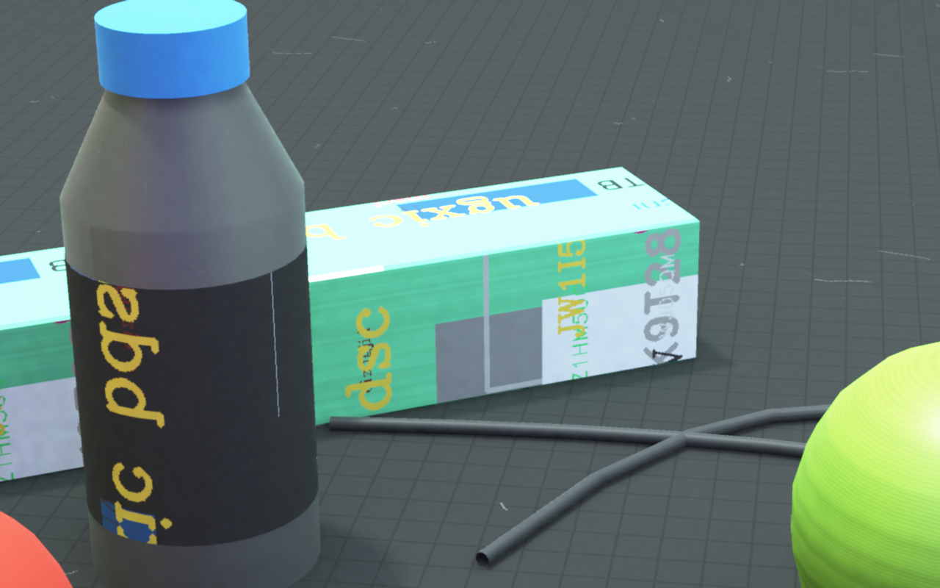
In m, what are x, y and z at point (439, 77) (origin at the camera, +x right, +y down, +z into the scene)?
(-0.012, -0.082, 0.811)

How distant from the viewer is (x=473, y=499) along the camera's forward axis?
49.2 cm

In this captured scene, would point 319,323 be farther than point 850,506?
Yes

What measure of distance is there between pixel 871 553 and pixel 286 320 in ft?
0.422

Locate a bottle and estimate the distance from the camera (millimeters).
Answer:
(190, 312), 423 millimeters

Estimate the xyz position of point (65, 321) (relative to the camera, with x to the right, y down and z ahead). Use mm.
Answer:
(-93, 6, 495)

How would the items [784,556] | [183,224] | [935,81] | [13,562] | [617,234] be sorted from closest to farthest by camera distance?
[13,562] < [183,224] < [784,556] < [617,234] < [935,81]

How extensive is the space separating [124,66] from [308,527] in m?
0.108

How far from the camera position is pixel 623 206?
0.558 m

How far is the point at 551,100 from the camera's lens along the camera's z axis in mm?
782

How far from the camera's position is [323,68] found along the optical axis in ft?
2.705

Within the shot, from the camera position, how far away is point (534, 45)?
0.850m

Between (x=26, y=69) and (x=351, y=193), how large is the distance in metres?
0.201

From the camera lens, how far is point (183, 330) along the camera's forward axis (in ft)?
1.393

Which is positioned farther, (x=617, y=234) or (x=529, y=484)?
(x=617, y=234)

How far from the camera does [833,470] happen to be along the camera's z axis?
39.2 cm

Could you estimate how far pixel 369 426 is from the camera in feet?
1.720

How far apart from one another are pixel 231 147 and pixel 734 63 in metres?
0.432
